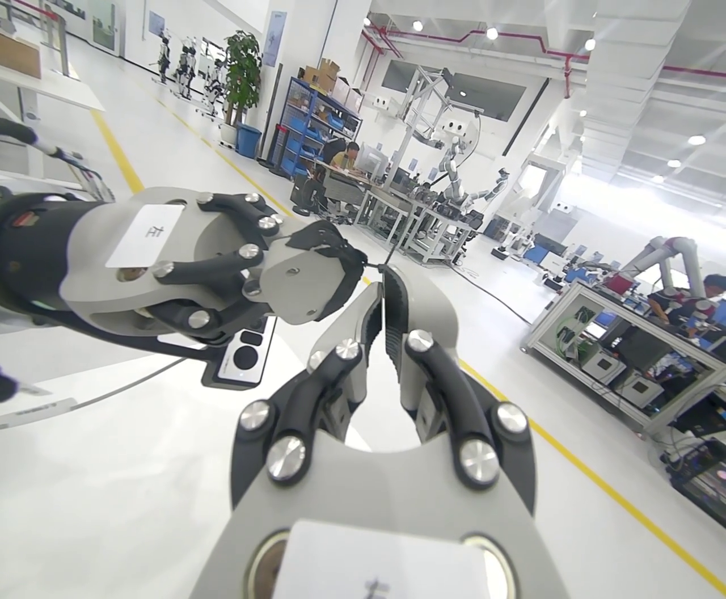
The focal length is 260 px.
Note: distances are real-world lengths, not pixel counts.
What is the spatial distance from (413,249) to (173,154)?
342.0 centimetres

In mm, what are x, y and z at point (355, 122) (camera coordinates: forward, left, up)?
(5078, 588, 3168)

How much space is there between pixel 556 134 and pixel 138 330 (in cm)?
741.4

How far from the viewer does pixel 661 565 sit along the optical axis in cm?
124.7

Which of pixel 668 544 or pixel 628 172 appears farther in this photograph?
pixel 628 172

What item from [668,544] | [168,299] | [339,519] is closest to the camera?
[339,519]

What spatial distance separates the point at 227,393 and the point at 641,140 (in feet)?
25.055

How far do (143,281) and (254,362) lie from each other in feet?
0.376

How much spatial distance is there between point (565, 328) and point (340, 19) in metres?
5.814

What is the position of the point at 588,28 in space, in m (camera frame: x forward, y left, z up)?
(3.518, -2.840, 3.518)

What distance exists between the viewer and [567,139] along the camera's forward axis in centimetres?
554.3

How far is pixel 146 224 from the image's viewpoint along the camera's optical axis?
0.120 metres

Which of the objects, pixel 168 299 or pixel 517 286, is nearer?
pixel 168 299

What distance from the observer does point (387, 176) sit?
4.367 m

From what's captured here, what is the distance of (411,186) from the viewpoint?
14.696 feet

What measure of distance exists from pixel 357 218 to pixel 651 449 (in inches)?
167.58

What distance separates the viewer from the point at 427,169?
15.102ft

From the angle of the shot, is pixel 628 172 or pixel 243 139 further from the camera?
pixel 628 172

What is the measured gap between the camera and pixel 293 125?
4.655 m

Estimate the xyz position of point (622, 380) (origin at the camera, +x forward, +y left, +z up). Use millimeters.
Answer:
(2369, -2221, -939)

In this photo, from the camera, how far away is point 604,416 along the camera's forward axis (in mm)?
2338

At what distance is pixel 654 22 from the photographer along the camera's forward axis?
106.21 inches

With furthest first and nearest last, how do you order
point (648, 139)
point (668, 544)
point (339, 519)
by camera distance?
point (648, 139)
point (668, 544)
point (339, 519)
